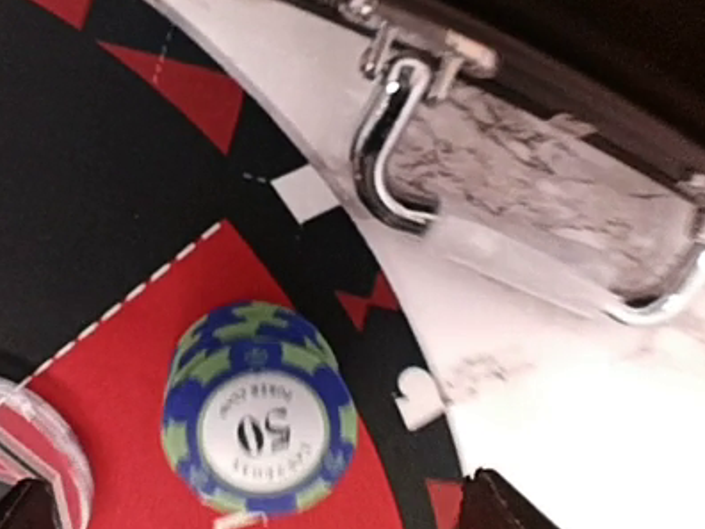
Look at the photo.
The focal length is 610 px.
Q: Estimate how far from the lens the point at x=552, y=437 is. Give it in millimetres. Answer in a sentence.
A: That's 166 mm.
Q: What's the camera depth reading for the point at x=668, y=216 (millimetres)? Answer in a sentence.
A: It's roughly 165 mm from the lens.
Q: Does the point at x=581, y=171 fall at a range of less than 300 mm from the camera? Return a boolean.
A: True
